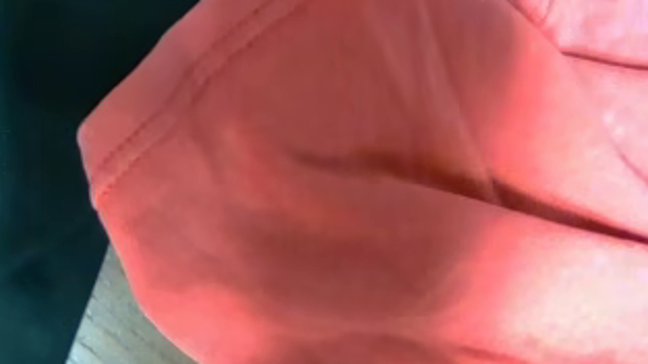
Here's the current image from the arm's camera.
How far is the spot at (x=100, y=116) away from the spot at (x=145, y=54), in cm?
2.4cm
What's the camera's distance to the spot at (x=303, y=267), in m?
0.222m
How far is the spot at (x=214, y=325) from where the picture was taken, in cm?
21.2cm
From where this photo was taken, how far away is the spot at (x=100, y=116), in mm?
180mm
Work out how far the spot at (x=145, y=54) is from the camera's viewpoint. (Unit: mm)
190mm
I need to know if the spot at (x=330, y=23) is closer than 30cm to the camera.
Yes
